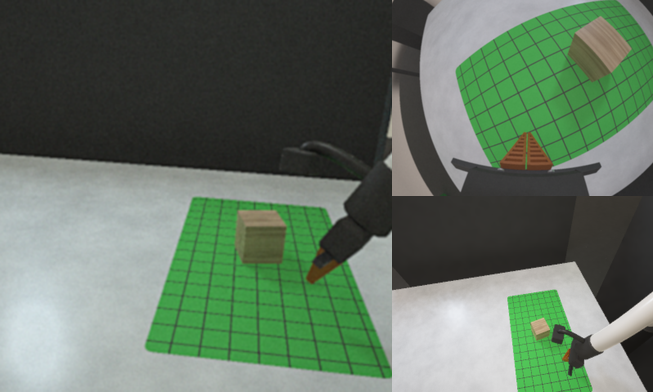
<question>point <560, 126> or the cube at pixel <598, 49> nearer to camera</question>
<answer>cube at pixel <598, 49></answer>
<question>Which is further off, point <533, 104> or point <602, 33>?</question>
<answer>point <533, 104></answer>
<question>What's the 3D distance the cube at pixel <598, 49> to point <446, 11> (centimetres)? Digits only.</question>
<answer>47.8</answer>
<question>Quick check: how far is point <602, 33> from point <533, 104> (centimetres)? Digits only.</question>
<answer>12.6</answer>
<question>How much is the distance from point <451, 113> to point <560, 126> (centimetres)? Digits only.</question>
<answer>20.5</answer>
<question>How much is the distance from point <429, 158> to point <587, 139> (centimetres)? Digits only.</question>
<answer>267.6</answer>
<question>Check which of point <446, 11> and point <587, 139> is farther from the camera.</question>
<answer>point <446, 11></answer>
